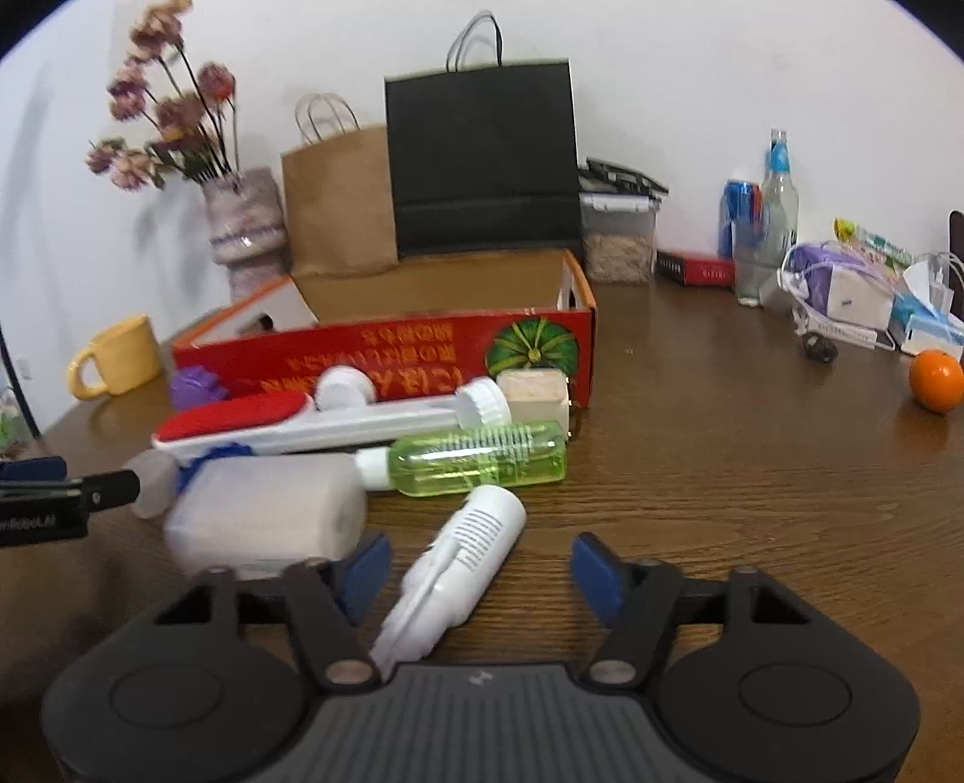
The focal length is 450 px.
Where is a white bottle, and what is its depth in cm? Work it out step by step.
Position in the image: (450, 577)
Edges: (414, 564), (476, 603)
Span in the image = √((476 − 414)² + (603 − 564)²) = 73 px
True span ≈ 2.8 cm
Distance from the camera = focal length × true span ÷ span in the image = 450 × 2.8 ÷ 73 = 17.3 cm
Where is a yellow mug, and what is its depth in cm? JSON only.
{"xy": [125, 352], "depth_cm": 41.8}
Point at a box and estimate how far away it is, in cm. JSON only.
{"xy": [429, 324], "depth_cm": 27.3}
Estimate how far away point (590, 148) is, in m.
0.572
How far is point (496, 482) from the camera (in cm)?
22.9
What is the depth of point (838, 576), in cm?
15.6
